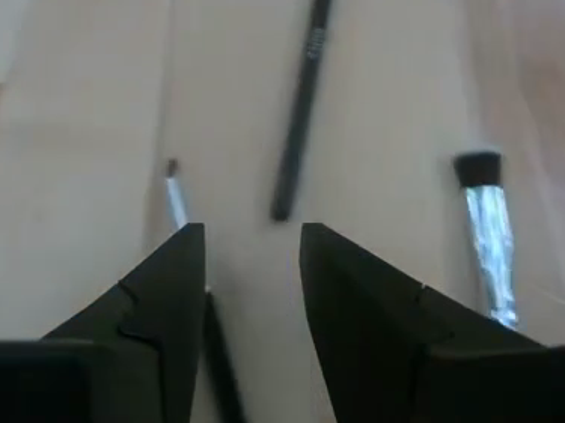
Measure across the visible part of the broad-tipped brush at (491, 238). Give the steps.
Actual size ≈ 1.0 cm
Opposite edges: (472, 242), (511, 236)
Apparent size = √((511 − 472)² + (242 − 236)²) = 39 px
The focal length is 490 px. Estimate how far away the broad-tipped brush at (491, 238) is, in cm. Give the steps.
Distance = focal length × actual size ÷ apparent size = 490 × 1.0 ÷ 39 = 12.6 cm
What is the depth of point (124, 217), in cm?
12.2
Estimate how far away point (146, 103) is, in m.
0.136
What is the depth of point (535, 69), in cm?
15.3
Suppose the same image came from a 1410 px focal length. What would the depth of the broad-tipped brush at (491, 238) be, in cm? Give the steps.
Distance = focal length × actual size ÷ apparent size = 1410 × 1.0 ÷ 39 = 36.2 cm
